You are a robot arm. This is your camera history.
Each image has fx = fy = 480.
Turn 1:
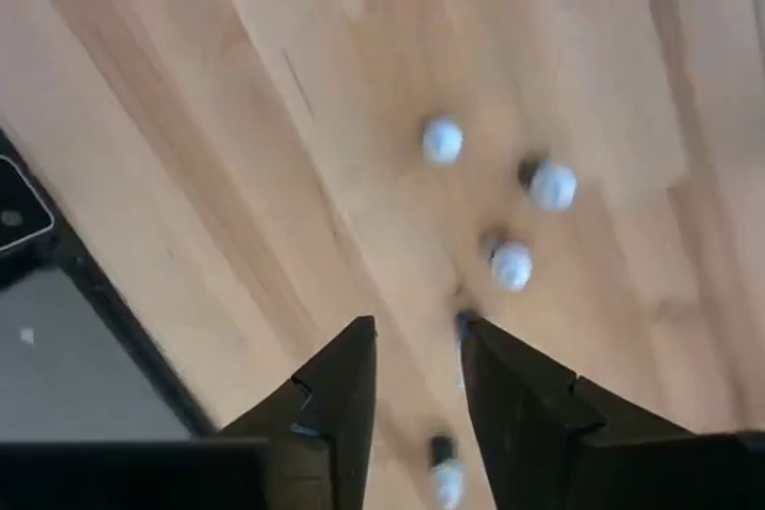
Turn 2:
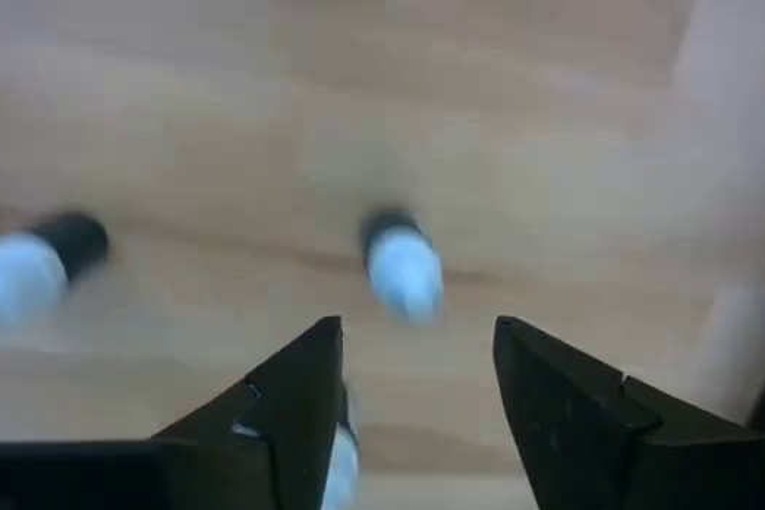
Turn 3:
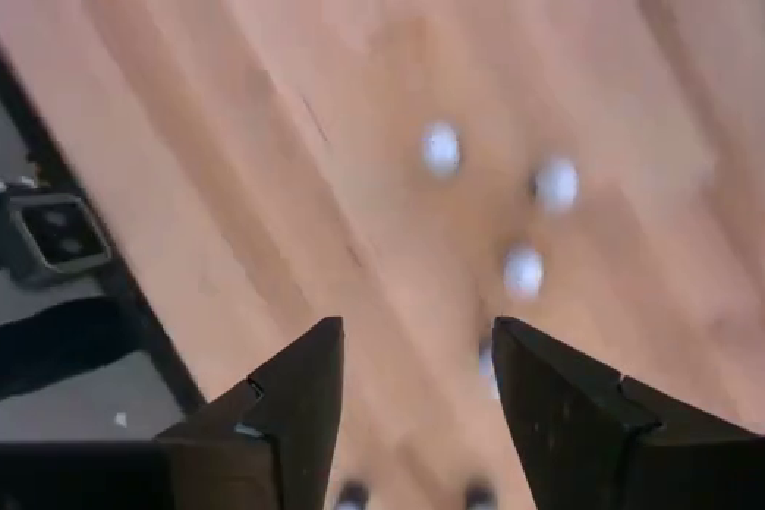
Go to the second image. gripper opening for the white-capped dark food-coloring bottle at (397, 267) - 1.8cm.
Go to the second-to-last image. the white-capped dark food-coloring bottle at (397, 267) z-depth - 11.5cm.
